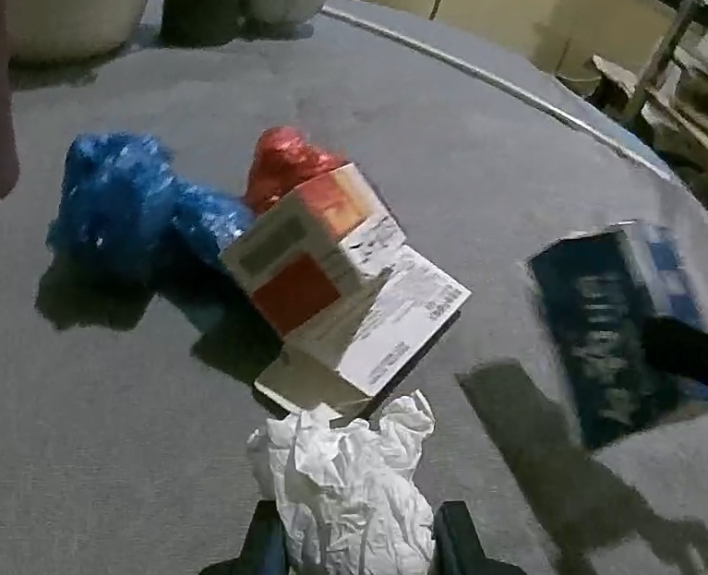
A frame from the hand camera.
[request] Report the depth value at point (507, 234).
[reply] 15 in
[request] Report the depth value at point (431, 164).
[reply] 16 in
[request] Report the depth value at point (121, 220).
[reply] 9 in
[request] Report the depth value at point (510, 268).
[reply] 14 in
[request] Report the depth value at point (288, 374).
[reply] 10 in
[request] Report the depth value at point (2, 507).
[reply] 7 in
